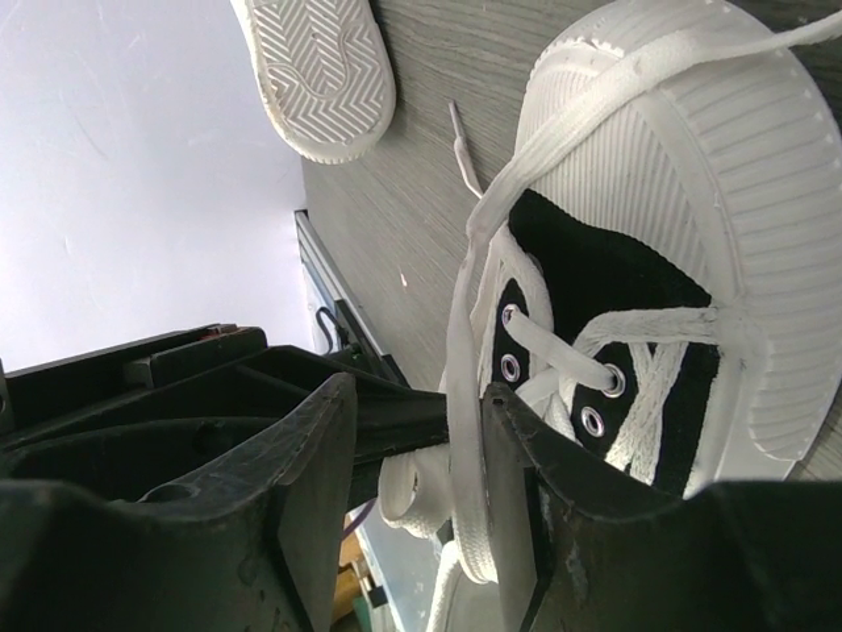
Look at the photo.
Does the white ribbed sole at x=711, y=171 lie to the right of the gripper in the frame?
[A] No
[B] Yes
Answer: B
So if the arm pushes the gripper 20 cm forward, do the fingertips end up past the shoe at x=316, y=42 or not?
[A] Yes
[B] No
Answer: B
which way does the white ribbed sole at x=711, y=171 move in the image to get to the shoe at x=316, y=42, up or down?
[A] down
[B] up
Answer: B
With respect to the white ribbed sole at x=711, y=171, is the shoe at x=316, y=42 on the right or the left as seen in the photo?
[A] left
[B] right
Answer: A
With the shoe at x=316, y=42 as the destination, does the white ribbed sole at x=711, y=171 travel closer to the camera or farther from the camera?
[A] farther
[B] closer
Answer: A
